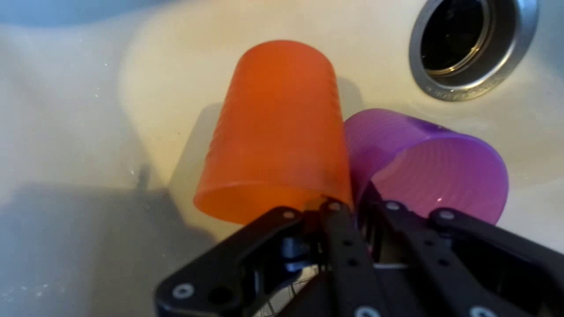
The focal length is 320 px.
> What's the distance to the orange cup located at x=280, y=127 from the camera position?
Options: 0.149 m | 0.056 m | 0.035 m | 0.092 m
0.149 m
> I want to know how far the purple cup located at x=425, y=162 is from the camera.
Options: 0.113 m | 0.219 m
0.219 m
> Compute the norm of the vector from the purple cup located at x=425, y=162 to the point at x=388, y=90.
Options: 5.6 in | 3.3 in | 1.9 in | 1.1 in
3.3 in
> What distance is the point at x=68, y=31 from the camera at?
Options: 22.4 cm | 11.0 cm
22.4 cm
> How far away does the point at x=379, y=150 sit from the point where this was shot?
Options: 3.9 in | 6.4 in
6.4 in
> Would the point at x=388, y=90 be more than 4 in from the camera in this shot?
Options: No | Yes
Yes
